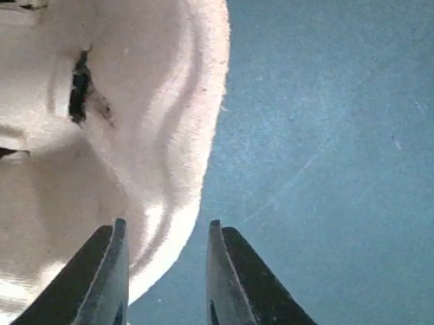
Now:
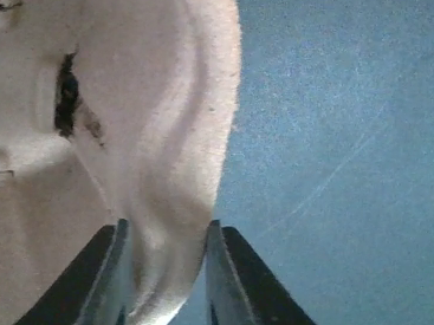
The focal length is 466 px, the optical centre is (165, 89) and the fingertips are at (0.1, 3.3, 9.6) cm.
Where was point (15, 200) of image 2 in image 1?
[31, 175]
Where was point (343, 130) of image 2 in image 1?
[310, 130]
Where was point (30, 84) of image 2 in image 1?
[49, 75]
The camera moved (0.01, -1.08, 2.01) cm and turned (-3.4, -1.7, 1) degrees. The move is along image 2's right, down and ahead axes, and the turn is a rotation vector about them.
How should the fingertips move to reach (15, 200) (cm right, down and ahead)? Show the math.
Same point in image 1: (31, 175)
Lens distortion: small
With the camera's turn undone = (31, 175) rotated by (3.4, 1.7, -1) degrees = (48, 148)
Parallax in y = 148 − 200 = -52 px
Pixels from centre = 148 − 89 = 59 px
Depth = (focal length × move down − pixels from centre × move ahead) / parallax = (466 × (-1.08) − 59 × 2.01) / (-52) = (-503.28 − 118.59) / (-52) = -621.87 / (-52) = 12.0 cm
Right of the camera = (x − centre x) × depth / focal length = (15 − 165) × 12.0 / 466 = -3.9 cm
Down from the camera = (y − centre y) × depth / focal length = (200 − 89) × 12.0 / 466 = 2.9 cm
Offset = (right, down, depth) − fingertips = (-3.9, 2.9, 12.0) − (0.1, 3.3, 9.6) = (-4.0, -0.4, 2.4) cm
Between the fingers? no
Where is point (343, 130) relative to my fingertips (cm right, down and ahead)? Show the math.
Same point in image 1: (310, 130)
Lens distortion: small
With the camera's turn undone = (310, 130) rotated by (3.4, 1.7, -1) degrees = (325, 100)
Parallax in y = 100 − 130 = -30 px
Pixels from centre = 100 − 89 = 11 px
Depth = (focal length × move down − pixels from centre × move ahead) / parallax = (466 × (-1.08) − 11 × 2.01) / (-30) = (-503.28 − 22.11) / (-30) = -525.39 / (-30) = 17.5 cm
Right of the camera = (x − centre x) × depth / focal length = (343 − 165) × 17.5 / 466 = 6.7 cm
Down from the camera = (y − centre y) × depth / focal length = (130 − 89) × 17.5 / 466 = 1.5 cm
Offset = (right, down, depth) − fingertips = (6.7, 1.5, 17.5) − (0.1, 3.3, 9.6) = (6.6, -1.8, 7.9) cm
Between the fingers? no
